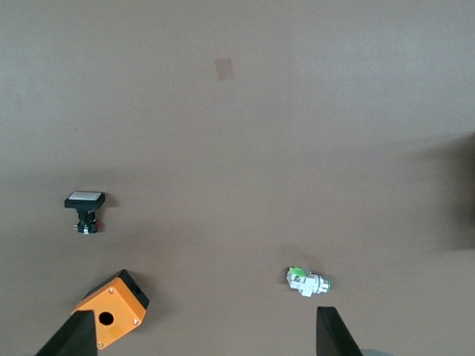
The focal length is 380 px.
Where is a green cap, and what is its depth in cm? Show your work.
Location: (308, 281)
Opposite edges: (286, 274), (328, 292)
Size in the image = sqrt((328 - 286)^2 + (292 - 274)^2) = 46 px
True size ≈ 6.9 cm
Depth = focal length * true size / size in the image = 380 * 6.9 / 46 = 57.0 cm
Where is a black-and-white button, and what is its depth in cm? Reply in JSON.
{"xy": [87, 209], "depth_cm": 53.8}
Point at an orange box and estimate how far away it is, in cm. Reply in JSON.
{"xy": [111, 308], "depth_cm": 52.8}
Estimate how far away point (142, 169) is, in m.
0.562
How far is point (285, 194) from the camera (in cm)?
57.2
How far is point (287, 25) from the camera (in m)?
0.530
